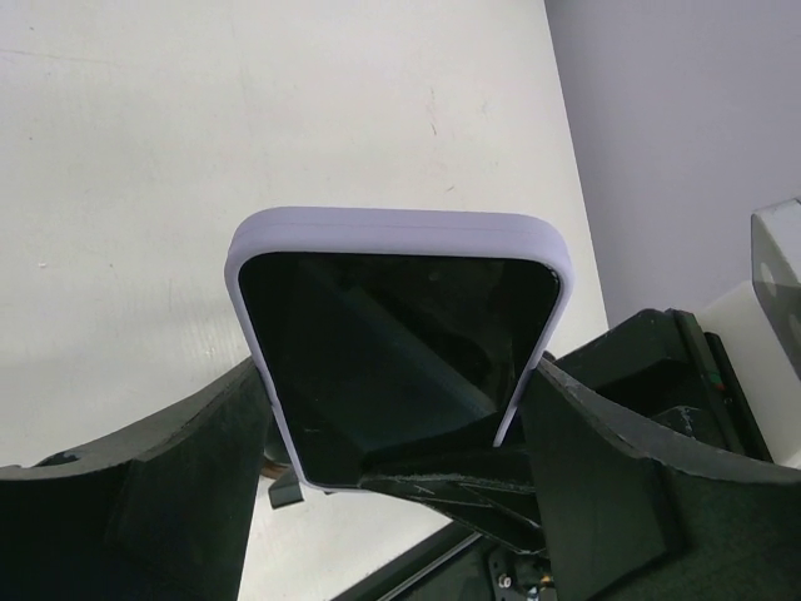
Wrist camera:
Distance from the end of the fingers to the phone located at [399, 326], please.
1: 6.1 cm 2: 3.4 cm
2
